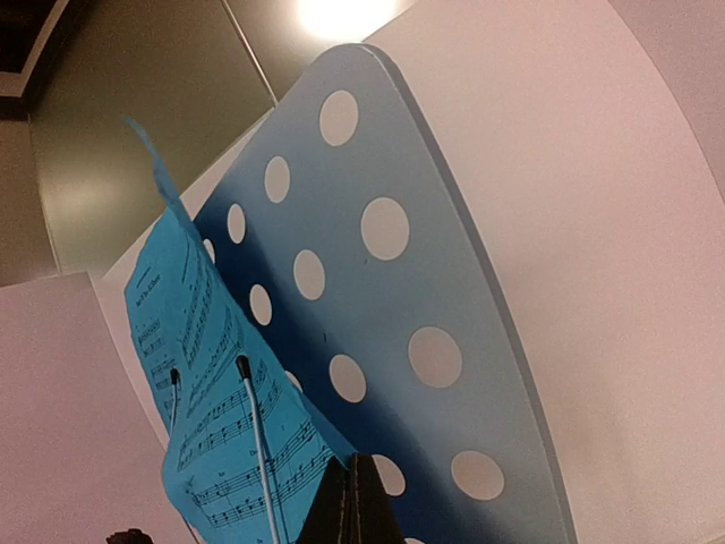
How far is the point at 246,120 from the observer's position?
64.7 cm

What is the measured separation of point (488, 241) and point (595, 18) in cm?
32.2

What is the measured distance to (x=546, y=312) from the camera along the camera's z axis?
0.427 m

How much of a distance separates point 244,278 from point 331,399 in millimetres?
76

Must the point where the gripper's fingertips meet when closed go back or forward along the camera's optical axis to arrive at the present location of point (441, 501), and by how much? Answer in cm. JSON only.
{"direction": "forward", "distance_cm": 3.1}

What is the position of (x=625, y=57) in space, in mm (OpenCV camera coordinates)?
(323, -256, 336)

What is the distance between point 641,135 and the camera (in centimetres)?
34.6

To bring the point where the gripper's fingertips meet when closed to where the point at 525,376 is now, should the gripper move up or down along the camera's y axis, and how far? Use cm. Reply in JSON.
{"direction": "up", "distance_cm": 2.3}

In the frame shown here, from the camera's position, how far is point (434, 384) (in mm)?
119

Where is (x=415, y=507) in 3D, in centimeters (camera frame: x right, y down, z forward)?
(2.4, 9.2, 13.3)

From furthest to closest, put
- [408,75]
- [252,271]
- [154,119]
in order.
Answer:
1. [154,119]
2. [408,75]
3. [252,271]

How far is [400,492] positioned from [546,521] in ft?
0.198

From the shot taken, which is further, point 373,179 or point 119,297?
point 119,297

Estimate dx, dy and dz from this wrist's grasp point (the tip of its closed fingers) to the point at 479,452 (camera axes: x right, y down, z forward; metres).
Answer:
(0.040, 0.005, 0.017)

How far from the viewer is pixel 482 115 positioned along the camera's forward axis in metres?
0.428

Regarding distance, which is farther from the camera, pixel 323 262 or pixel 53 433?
pixel 53 433

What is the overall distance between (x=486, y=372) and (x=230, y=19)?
2.647 feet

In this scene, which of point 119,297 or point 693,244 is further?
point 119,297

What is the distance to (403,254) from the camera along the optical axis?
4.73 inches

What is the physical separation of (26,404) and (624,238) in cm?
106.2

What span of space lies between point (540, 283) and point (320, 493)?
1.383 ft

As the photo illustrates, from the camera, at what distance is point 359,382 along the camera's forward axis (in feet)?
0.469

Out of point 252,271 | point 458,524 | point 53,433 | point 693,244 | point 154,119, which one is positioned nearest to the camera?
point 458,524

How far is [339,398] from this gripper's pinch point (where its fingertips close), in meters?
0.060

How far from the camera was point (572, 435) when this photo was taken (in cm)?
42.6

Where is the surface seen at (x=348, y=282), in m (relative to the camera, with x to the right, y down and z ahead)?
(-0.002, 0.004, 0.139)

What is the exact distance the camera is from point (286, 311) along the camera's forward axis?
16.9 centimetres
